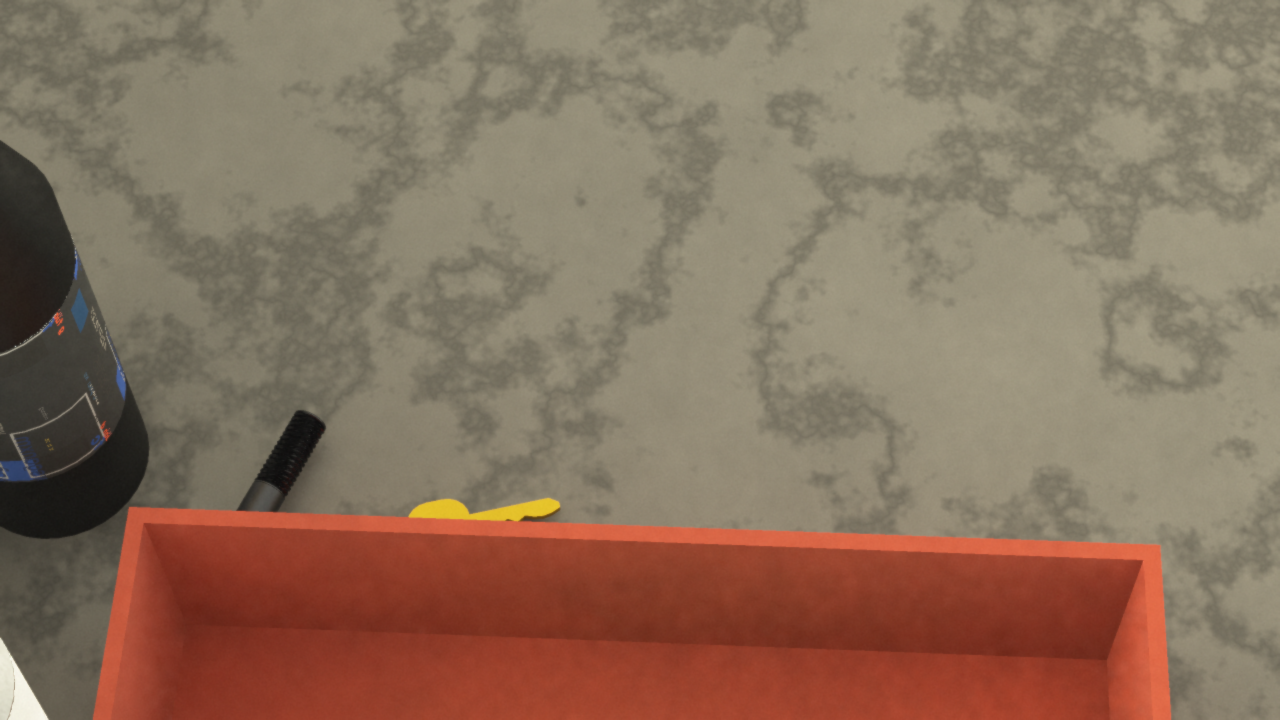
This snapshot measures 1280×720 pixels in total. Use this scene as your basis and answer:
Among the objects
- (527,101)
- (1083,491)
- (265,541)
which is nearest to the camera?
(265,541)

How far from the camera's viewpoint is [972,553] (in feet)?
2.346

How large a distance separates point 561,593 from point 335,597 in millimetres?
71

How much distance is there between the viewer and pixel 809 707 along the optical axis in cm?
76.9

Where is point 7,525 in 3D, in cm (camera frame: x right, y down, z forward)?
(-20.5, 5.4, 80.3)

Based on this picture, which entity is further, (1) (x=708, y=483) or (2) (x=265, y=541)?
(1) (x=708, y=483)

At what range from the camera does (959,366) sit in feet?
2.733

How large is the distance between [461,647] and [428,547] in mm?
63

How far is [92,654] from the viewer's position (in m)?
0.785

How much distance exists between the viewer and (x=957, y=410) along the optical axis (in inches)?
32.46

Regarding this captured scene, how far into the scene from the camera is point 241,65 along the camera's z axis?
0.901m

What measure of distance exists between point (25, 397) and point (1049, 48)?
390 millimetres

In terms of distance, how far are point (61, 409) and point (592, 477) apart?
0.570 feet

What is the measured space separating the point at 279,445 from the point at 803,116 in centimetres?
22.4

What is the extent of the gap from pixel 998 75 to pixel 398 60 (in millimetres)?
217

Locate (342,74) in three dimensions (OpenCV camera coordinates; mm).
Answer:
(-108, -103, 899)

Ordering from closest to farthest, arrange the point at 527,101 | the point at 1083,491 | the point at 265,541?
the point at 265,541, the point at 1083,491, the point at 527,101

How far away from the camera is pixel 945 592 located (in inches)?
29.08

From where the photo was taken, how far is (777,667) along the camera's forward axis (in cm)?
77.6

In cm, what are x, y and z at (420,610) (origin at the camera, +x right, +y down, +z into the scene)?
(-6.8, 7.8, 76.8)

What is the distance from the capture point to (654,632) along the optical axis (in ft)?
2.540

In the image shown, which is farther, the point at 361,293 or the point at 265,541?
the point at 361,293

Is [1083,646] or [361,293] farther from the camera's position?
[361,293]
